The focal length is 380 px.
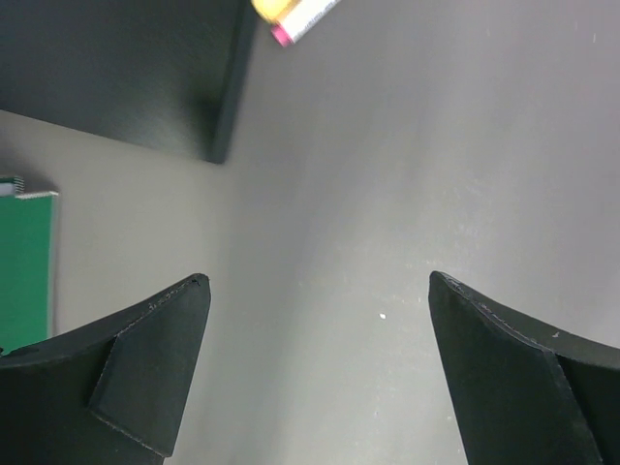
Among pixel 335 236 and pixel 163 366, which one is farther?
pixel 335 236

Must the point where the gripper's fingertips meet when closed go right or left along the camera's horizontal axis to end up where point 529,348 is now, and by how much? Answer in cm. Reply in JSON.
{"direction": "right", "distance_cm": 4.3}

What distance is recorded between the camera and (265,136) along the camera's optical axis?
0.805 ft

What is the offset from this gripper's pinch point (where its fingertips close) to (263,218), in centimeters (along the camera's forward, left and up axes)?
(11.4, 3.6, 2.9)

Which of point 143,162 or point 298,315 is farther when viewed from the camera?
point 298,315

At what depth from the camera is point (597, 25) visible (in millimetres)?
225

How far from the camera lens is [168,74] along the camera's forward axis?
226mm

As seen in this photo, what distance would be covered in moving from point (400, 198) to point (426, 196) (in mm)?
18

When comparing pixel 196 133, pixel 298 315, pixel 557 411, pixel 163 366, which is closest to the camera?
pixel 557 411

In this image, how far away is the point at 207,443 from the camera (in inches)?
12.99

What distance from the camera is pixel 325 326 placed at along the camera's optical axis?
11.49 inches

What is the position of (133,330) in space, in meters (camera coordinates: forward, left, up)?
(0.090, 0.043, -0.023)

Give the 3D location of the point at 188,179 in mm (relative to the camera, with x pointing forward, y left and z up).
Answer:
(254, 85, 36)

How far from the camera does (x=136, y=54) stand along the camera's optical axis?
8.75 inches

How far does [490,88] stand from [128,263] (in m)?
0.274

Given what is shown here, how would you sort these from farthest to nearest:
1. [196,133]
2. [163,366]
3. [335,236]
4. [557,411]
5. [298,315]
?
[298,315] → [335,236] → [196,133] → [163,366] → [557,411]

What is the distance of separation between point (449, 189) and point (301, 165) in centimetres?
10.1

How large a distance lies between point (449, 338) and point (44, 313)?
28.7 cm

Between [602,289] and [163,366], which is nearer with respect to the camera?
[163,366]

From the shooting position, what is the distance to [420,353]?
11.81 inches

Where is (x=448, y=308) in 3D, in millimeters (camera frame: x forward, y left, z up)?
(126, -44, -25)

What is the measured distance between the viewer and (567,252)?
10.73 inches

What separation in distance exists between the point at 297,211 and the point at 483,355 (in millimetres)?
179

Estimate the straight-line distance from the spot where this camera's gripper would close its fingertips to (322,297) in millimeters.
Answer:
138

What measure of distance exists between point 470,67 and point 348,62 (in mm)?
76

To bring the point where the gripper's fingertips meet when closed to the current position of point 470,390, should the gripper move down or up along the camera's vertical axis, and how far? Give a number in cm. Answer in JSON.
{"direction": "down", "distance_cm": 2.6}

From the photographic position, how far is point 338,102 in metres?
0.239
